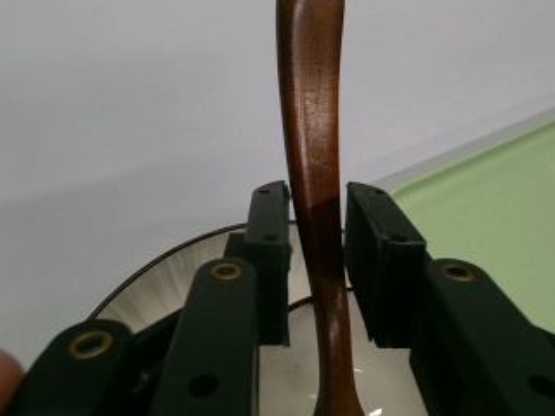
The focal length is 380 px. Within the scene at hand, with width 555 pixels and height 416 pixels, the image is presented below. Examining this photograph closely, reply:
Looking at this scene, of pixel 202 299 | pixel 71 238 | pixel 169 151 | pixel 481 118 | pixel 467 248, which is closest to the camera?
pixel 202 299

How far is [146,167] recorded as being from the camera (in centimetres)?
17.9

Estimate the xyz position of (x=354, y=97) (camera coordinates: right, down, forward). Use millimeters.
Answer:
(50, -71, 241)

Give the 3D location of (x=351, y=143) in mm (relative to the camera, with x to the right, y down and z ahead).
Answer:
(44, -39, 227)

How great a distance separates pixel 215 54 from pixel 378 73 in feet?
0.371

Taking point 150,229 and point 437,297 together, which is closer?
point 437,297

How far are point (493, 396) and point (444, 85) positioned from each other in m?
0.274

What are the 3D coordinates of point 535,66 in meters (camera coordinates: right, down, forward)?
(0.231, -0.127, 0.333)

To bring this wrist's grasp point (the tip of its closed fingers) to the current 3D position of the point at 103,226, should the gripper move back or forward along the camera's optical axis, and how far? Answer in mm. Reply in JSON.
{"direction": "forward", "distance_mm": 51}

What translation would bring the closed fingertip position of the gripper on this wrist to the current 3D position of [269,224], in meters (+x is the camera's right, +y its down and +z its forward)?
(-0.012, 0.002, -0.027)

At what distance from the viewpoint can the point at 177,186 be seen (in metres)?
0.180

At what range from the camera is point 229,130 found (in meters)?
0.201

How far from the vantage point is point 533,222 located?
0.250 meters

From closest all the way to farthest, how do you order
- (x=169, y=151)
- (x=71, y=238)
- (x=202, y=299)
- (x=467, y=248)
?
1. (x=202, y=299)
2. (x=71, y=238)
3. (x=169, y=151)
4. (x=467, y=248)

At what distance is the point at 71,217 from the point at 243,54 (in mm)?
133

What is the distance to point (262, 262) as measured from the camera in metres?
0.078

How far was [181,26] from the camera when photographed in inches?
8.47

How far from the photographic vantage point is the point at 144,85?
7.62 inches

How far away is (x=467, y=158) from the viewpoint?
234 millimetres

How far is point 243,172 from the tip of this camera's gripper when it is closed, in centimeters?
9.0

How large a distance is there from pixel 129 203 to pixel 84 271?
3.4 cm

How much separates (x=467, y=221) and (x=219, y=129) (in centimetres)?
15.9

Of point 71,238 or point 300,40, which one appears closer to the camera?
point 300,40

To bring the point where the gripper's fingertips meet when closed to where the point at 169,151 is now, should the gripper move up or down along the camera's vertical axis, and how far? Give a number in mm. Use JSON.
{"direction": "up", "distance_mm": 30}

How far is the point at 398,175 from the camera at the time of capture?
230 millimetres

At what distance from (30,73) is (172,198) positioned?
0.291 ft
